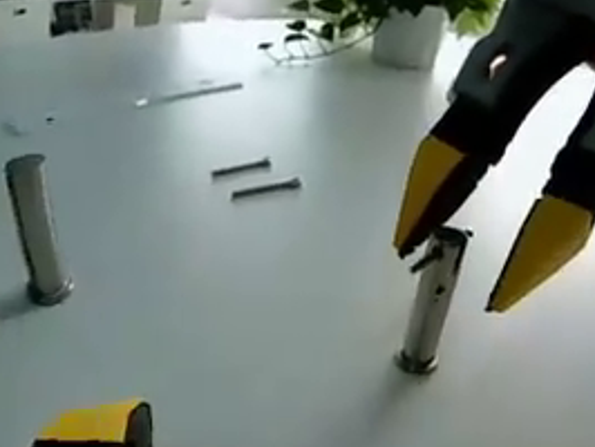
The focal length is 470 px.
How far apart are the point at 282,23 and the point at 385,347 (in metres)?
1.260

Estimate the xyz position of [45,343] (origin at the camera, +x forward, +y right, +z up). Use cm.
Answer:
(18.1, -11.2, -5.1)

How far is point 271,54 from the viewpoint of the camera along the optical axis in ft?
2.646

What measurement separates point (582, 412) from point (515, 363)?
1.55 inches

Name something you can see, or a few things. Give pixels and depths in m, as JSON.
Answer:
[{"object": "pin", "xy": [432, 300], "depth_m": 0.170}]

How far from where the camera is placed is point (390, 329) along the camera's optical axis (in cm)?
21.0

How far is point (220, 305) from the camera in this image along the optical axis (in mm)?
218

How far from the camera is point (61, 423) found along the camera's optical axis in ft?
0.295

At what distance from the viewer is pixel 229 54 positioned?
77.7 centimetres

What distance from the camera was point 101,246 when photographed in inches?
9.76

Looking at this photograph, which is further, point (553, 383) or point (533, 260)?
point (553, 383)

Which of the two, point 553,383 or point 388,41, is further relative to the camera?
point 388,41

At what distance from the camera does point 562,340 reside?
0.666 feet

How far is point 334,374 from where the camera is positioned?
18.4cm

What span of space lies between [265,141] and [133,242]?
0.617 ft

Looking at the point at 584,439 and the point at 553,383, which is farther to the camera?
the point at 553,383

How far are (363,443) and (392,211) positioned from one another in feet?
0.616

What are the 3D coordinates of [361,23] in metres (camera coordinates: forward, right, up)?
(0.755, 0.098, 0.341)
